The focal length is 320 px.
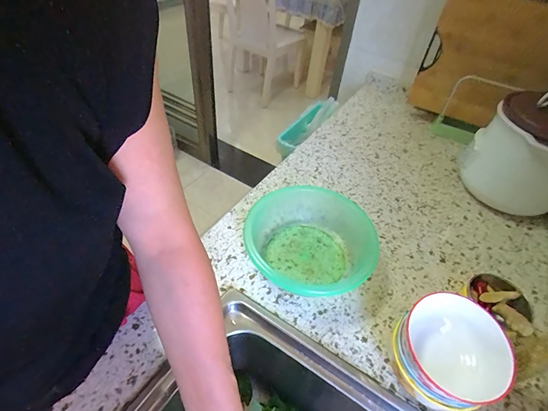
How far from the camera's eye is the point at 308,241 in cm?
62.6

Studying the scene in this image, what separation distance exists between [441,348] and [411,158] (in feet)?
1.735

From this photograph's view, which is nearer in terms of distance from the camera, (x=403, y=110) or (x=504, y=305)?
(x=504, y=305)

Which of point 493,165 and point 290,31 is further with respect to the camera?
point 290,31

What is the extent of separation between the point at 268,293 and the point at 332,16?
199.9 centimetres

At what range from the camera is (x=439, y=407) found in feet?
1.273

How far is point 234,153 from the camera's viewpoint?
2.181 m

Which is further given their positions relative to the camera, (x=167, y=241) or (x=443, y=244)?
(x=443, y=244)

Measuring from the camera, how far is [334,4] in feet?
6.303

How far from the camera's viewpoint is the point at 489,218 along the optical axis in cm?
70.9

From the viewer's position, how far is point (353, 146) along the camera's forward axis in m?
0.856

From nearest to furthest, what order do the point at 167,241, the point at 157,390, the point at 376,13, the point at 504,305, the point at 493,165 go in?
the point at 167,241 < the point at 157,390 < the point at 504,305 < the point at 493,165 < the point at 376,13

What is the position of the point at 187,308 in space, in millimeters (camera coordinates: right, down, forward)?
(-89, 106, 330)

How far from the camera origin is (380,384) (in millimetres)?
458

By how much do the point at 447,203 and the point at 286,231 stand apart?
0.389 metres

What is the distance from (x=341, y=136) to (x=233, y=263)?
0.495 m

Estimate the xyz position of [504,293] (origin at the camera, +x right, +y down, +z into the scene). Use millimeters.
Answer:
(379, 145, 527)

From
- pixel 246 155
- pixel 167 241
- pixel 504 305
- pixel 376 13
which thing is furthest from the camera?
pixel 246 155

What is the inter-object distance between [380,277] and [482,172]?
1.440 feet

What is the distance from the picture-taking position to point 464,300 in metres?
0.424

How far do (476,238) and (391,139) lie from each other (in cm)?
35.9

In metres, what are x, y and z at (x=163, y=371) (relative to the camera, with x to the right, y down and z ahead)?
(-0.154, 0.231, 0.446)

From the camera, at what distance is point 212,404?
1.037ft
